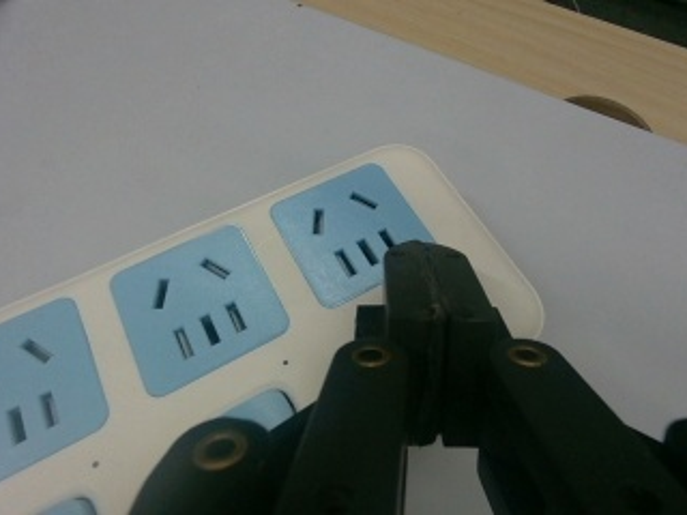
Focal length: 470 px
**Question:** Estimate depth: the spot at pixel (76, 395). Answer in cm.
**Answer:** 10.4

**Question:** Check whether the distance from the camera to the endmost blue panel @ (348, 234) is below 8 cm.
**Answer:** no

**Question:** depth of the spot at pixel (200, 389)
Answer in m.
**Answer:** 0.103

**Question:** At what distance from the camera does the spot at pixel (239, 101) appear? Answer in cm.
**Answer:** 18.7

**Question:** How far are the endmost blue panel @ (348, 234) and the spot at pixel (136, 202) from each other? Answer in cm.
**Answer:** 8.6

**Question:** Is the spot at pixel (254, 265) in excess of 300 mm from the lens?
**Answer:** no

